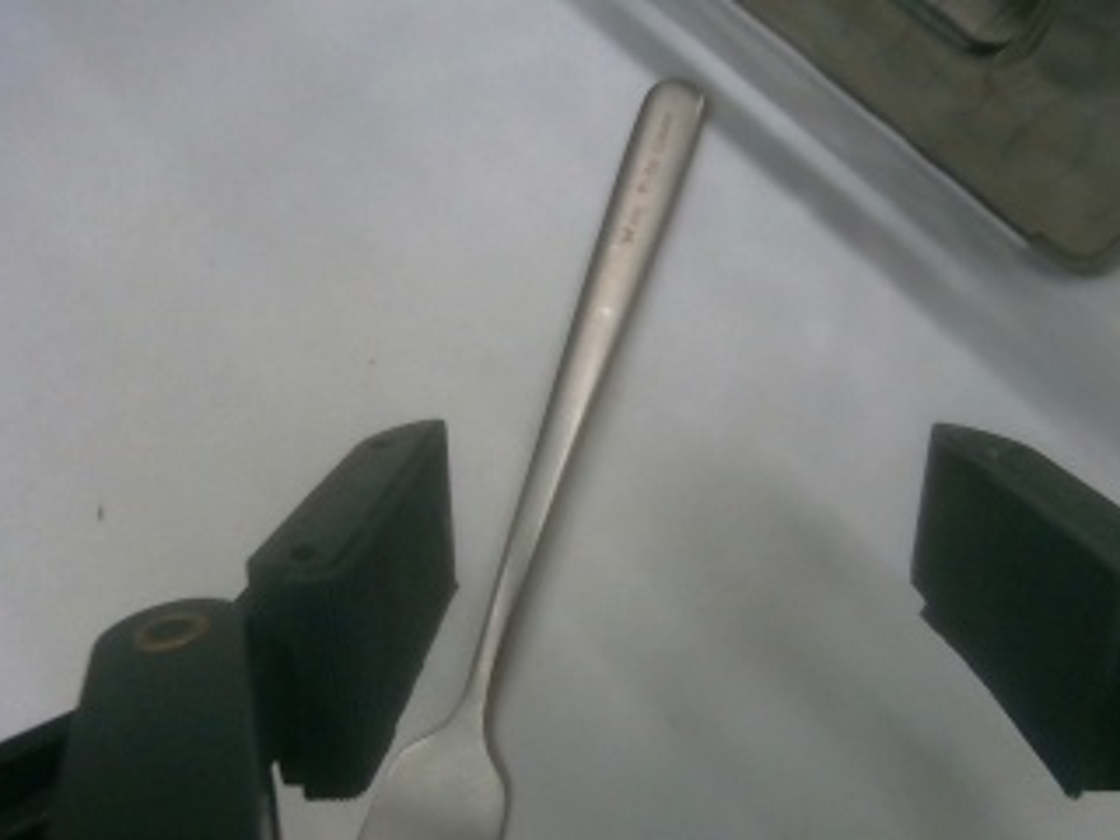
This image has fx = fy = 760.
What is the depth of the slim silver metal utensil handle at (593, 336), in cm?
14.8
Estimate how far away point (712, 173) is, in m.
0.15
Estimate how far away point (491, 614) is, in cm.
13.9
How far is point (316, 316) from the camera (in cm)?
15.6
